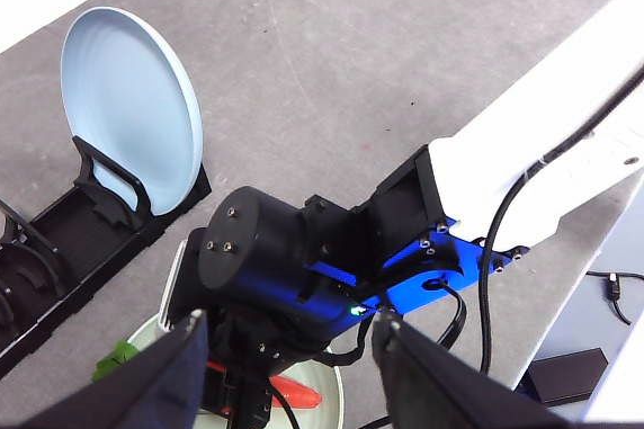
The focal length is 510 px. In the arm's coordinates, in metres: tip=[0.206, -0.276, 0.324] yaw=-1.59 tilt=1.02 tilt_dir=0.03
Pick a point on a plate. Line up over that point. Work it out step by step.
Plate: pixel (127, 90)
Where the gripper would land: below the picture
Error right in the picture ≈ -0.176 m
Error up in the picture ≈ 0.355 m
Picture right, in the arm's axes = (cos(yaw), sin(yaw)) = (cos(-1.59), sin(-1.59)) = (-0.019, -1.000)
Picture up, in the arm's axes = (-sin(yaw), cos(yaw)) = (1.000, -0.019)
Move = error right × picture right + error up × picture up = -0.176 × (-0.019, -1.000) + 0.355 × (1.000, -0.019) = (0.358, 0.169) m
Goal = tip + move = (0.206, -0.276) + (0.358, 0.169) = (0.564, -0.107) m
Distance to move = √(0.358² + 0.169²) = 0.396 m
Lined up before moving (within 0.02 m)? 0.396 ≥ 0.02, so no
